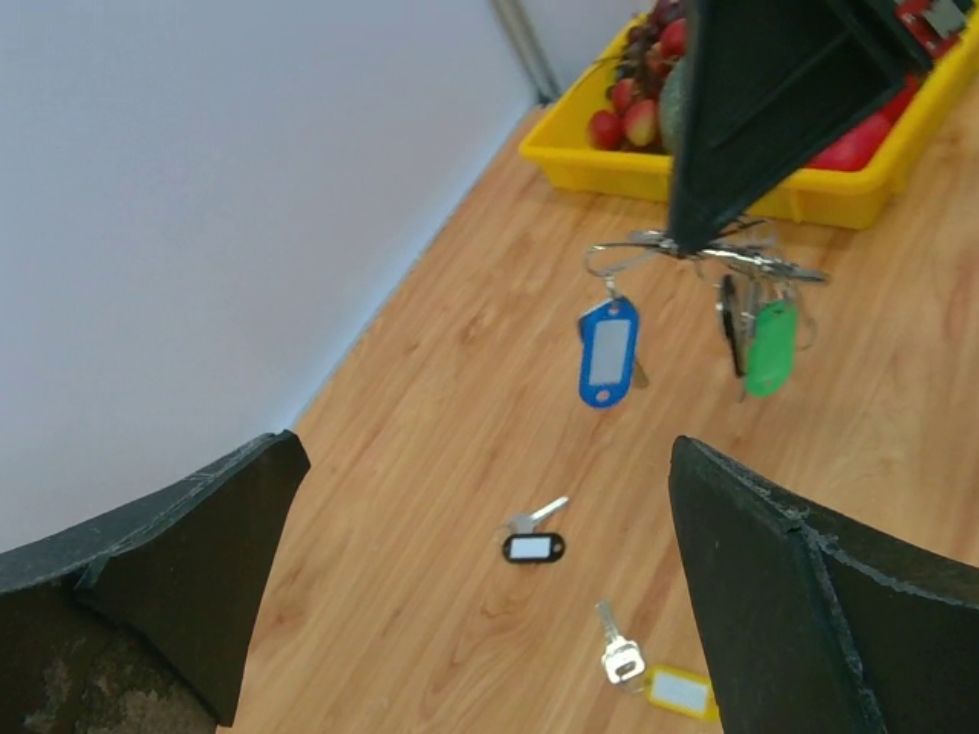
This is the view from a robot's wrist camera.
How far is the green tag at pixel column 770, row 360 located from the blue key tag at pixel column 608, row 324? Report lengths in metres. 0.070 metres
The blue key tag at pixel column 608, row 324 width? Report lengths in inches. 0.8 inches
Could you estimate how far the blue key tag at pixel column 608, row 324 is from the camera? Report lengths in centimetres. 25.5 centimetres
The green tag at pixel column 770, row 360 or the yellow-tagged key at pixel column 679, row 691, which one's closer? the green tag
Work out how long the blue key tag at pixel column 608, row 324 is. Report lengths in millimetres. 42 millimetres
